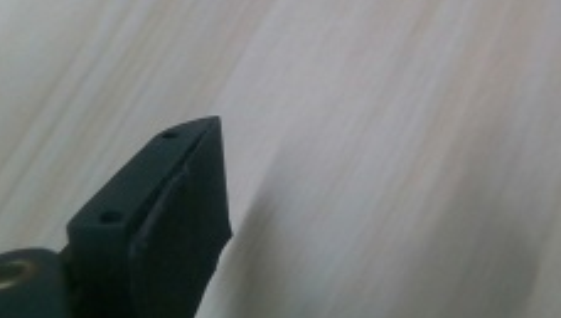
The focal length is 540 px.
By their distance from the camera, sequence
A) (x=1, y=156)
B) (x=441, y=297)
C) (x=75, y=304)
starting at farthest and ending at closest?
1. (x=1, y=156)
2. (x=441, y=297)
3. (x=75, y=304)

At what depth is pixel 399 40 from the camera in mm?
133

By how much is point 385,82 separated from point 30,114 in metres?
0.087

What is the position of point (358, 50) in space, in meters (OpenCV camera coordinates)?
(0.020, -0.028, 0.134)

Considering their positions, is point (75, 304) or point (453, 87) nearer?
point (75, 304)

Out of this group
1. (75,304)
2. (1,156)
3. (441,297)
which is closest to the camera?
(75,304)

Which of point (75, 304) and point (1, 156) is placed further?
point (1, 156)

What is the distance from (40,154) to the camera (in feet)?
0.442

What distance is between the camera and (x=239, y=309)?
11.8cm

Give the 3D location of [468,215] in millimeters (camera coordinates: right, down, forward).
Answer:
(42, 13, 117)

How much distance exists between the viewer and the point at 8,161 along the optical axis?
0.135 metres

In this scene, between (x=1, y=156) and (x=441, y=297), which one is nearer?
(x=441, y=297)

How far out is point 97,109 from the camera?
0.449 ft

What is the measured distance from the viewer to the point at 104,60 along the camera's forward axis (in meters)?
0.141

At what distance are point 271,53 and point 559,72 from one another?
73 millimetres

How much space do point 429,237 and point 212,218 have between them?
0.164ft

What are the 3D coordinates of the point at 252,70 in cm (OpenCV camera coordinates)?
(-0.7, -2.2, 13.5)

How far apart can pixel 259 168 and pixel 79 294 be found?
0.062 m

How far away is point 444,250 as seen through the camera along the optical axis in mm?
115

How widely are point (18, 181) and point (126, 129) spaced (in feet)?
0.087

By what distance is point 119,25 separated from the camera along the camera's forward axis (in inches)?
5.67

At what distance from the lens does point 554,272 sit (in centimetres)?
11.1
